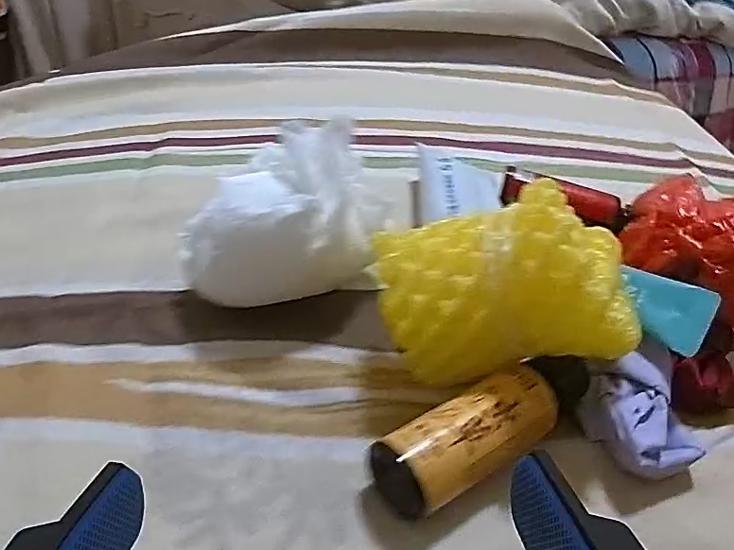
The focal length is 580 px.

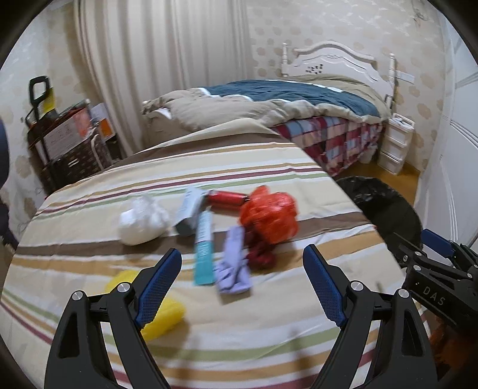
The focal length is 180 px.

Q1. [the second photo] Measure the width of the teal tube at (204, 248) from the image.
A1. 2.1 cm

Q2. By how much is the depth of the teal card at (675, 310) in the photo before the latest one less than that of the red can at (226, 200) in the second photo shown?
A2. 8.5 cm

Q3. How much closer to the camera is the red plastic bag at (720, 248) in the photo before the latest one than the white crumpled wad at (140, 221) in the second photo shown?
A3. 3.0 cm

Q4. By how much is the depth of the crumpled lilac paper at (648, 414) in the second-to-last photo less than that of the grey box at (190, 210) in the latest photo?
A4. 6.5 cm

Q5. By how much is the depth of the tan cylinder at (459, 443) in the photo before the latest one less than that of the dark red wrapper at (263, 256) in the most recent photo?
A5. 4.0 cm

